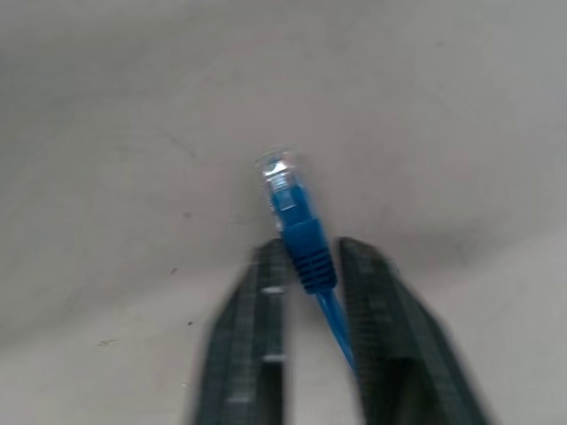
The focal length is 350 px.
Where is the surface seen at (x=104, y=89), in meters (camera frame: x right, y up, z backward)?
(-0.049, 0.034, -0.097)

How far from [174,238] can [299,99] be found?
0.178 feet

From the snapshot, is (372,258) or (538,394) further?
(538,394)

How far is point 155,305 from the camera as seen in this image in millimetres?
104

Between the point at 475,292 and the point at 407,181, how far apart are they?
4.1 cm

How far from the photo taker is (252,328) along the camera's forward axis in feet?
0.219

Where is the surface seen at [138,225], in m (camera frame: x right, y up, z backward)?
(-0.041, -0.004, -0.101)

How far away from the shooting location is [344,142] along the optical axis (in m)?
0.103

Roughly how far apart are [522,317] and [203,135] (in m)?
0.113

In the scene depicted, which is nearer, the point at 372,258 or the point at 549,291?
the point at 372,258

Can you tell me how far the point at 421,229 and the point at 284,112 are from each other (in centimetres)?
5.4

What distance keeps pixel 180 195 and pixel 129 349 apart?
0.049 meters

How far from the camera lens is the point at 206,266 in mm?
103

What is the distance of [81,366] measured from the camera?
0.104 meters

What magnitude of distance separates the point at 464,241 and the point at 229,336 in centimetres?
7.9

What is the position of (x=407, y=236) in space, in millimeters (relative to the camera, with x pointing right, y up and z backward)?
(39, -7, -105)

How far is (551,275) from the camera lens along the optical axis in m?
0.108

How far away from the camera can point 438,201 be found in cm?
10.6

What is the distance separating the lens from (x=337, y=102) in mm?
102

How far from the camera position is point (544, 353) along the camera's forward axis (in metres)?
0.110
